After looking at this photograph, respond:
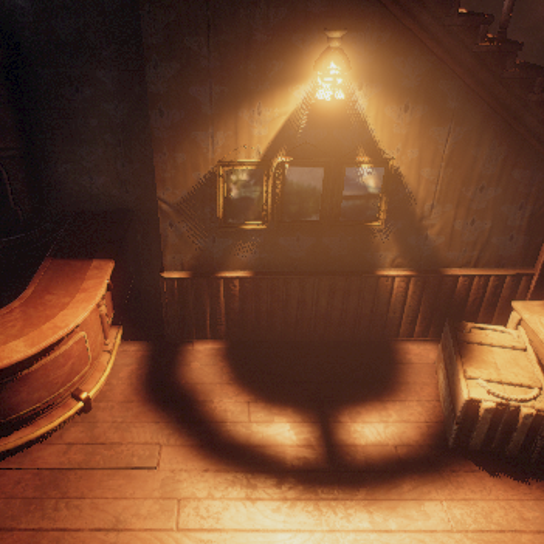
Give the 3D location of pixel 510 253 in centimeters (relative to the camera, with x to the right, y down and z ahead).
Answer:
(226, -18, 507)

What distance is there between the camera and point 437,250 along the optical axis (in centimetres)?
499

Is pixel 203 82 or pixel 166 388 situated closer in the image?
pixel 203 82

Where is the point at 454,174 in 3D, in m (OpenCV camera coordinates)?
(1.58, -0.86, 4.59)

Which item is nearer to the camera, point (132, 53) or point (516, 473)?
point (516, 473)

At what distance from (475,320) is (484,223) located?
110 centimetres

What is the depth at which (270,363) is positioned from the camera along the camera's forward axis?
510cm

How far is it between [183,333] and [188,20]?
118 inches

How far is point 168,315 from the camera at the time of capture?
5.10 meters

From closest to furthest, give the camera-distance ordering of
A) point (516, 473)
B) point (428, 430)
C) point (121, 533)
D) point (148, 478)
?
1. point (121, 533)
2. point (148, 478)
3. point (516, 473)
4. point (428, 430)

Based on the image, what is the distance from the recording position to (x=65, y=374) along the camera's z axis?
13.5ft

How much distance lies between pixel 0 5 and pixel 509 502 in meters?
6.24

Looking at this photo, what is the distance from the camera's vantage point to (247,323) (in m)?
5.23

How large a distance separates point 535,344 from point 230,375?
2794mm

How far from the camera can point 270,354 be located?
206 inches

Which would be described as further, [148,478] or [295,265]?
[295,265]

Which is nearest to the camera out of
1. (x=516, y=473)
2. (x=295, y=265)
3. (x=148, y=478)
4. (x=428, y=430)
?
(x=148, y=478)

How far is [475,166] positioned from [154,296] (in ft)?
12.3

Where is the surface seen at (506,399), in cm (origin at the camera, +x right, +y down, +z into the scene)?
(177, 98, 405)

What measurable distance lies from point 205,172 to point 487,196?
100 inches

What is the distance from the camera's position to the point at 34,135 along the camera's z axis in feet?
17.4

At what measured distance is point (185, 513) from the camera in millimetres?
3644

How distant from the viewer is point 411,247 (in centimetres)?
494
